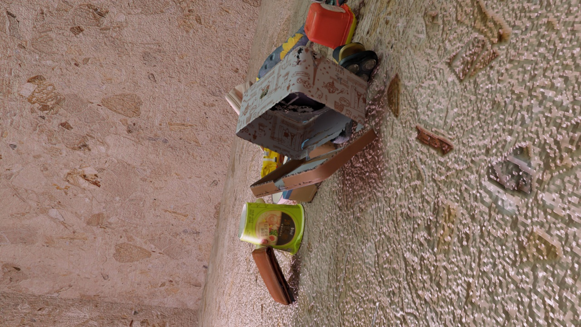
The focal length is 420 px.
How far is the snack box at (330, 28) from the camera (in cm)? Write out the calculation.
Edges: (304, 25), (356, 25)
True size across the view ≈ 9.7 cm
Size in pixels = 356 − 304 = 52 px
Depth = focal length × true size / size in pixels = 420 × 9.7 / 52 = 78.3 cm
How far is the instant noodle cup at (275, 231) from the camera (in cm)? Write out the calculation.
Edges: (239, 228), (304, 228)
True size across the view ≈ 14.0 cm
Size in pixels = 304 − 239 = 65 px
Depth = focal length × true size / size in pixels = 420 × 14.0 / 65 = 90.5 cm
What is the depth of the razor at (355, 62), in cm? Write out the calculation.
Edges: (335, 48), (373, 72)
True size across the view ≈ 7.4 cm
Size in pixels = √((373 − 335)² + (72 − 48)²) = 45 px
Depth = focal length × true size / size in pixels = 420 × 7.4 / 45 = 69.1 cm
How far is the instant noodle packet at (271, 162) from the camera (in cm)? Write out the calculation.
Edges: (263, 147), (263, 177)
True size across the view ≈ 6.3 cm
Size in pixels = 177 − 147 = 30 px
Depth = focal length × true size / size in pixels = 420 × 6.3 / 30 = 88.2 cm
